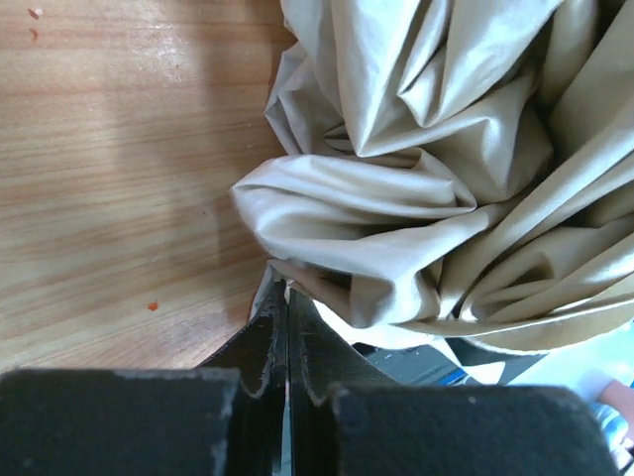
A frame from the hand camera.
- Give me the range from the camera to pixel 55,250. (in centimeters)
- Maybe 10.0 cm.
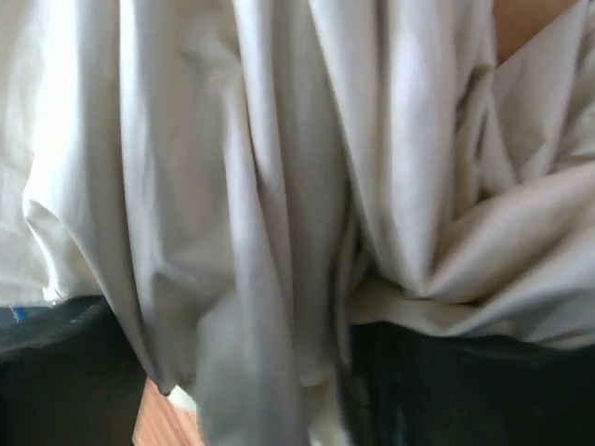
- Give me the range from the camera to pixel 212,391. (in centimeters)
- Maybe 9.0 cm.
